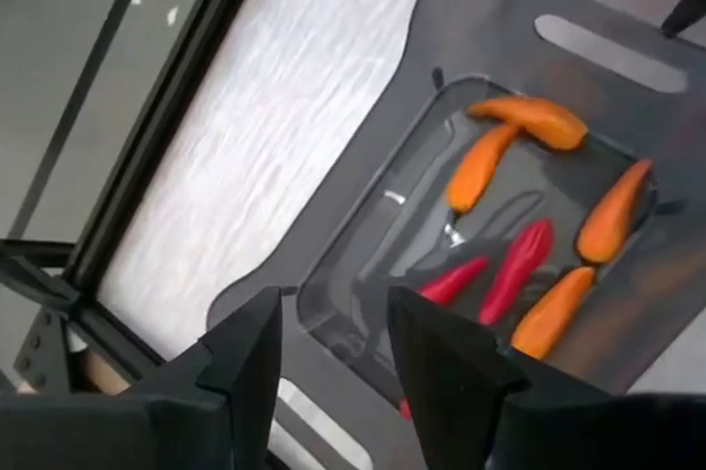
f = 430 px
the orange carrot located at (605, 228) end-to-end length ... 55 mm
